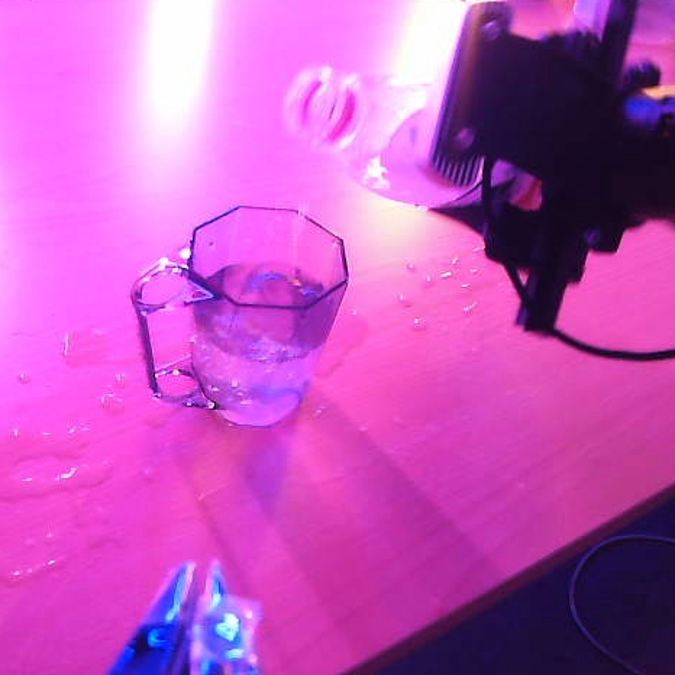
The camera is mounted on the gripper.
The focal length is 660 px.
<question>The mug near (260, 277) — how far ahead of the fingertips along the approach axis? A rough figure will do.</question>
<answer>27 centimetres</answer>
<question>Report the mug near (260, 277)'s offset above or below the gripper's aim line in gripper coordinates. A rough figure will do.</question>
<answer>down 7 centimetres</answer>
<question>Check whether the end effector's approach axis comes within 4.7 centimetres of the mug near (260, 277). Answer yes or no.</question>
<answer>no</answer>
